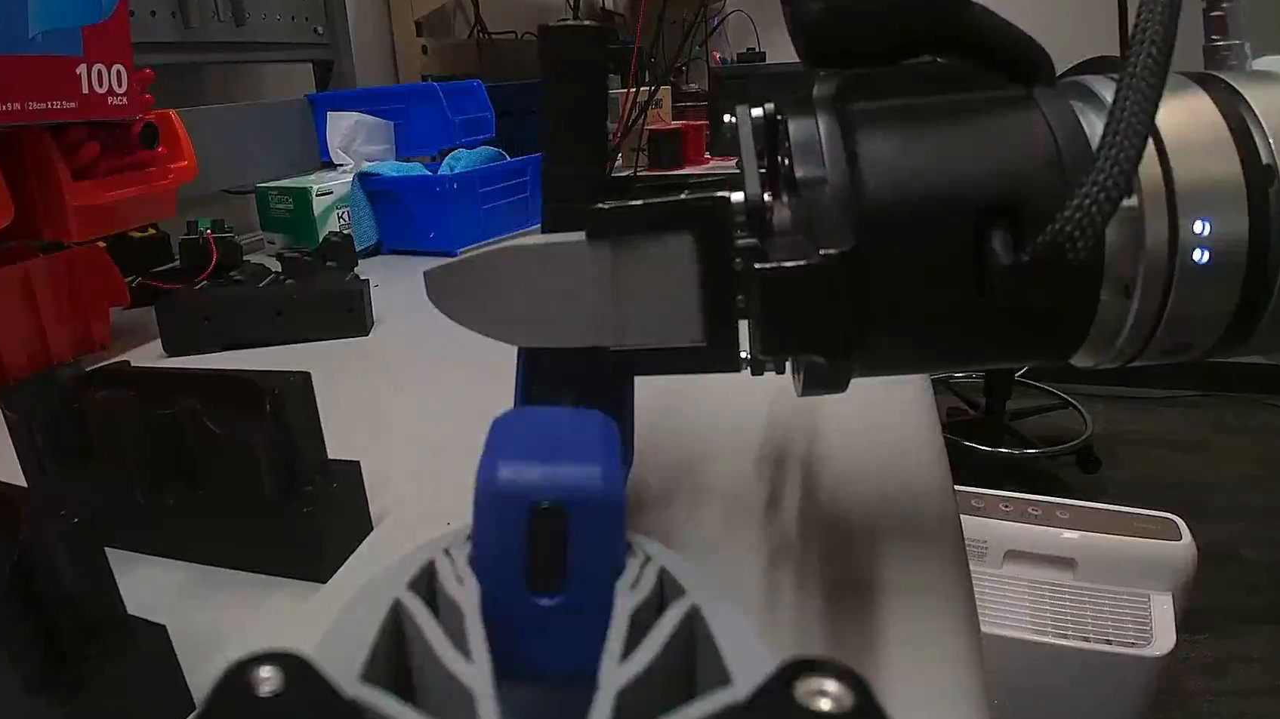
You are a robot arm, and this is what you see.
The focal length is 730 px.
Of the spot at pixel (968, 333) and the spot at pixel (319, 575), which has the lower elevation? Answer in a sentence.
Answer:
It's the spot at pixel (319, 575).
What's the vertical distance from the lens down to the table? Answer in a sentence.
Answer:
The camera is at 0.136 meters.
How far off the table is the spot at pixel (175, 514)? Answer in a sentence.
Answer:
Its height is 0.018 meters.
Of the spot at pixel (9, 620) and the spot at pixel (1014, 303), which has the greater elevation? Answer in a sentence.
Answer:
The spot at pixel (1014, 303) is higher.
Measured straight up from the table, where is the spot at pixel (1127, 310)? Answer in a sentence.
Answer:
It's 0.085 meters up.
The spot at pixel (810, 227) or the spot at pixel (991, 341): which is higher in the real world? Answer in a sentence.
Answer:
The spot at pixel (810, 227) is higher.
